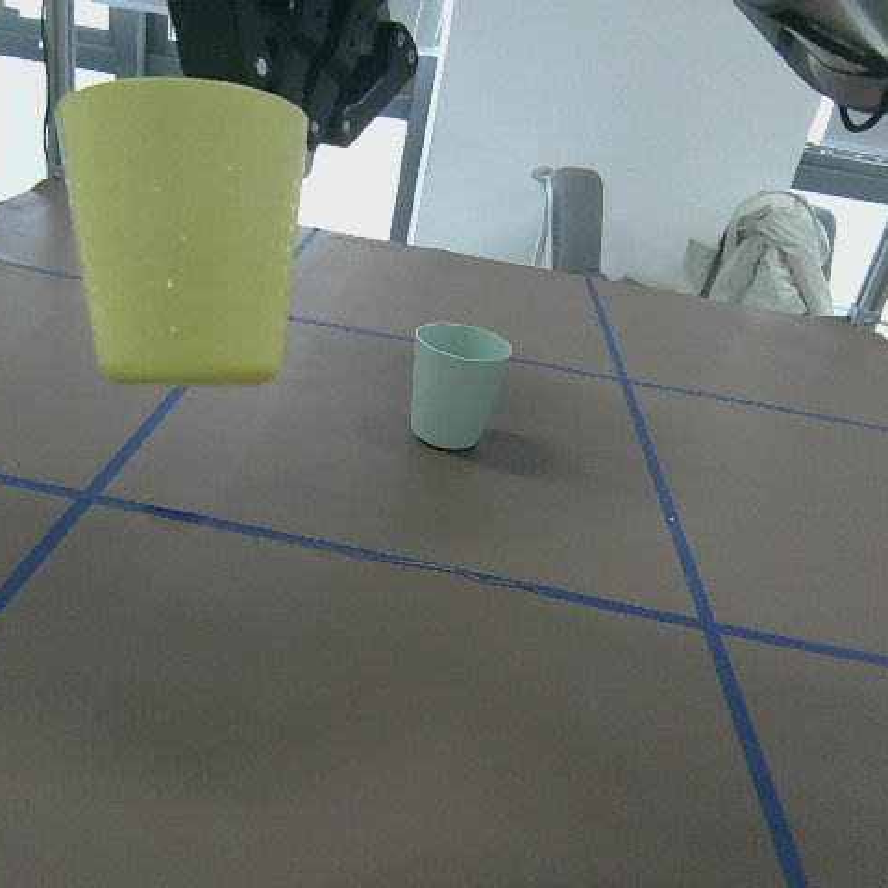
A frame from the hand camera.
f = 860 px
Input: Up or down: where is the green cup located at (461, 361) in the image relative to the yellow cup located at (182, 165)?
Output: down
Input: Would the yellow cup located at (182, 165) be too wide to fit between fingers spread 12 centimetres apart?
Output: nope
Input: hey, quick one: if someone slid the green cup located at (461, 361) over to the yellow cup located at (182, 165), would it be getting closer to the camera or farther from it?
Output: closer
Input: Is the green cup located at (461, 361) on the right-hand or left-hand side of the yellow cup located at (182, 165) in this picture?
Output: right
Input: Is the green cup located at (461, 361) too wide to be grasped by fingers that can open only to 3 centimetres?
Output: yep
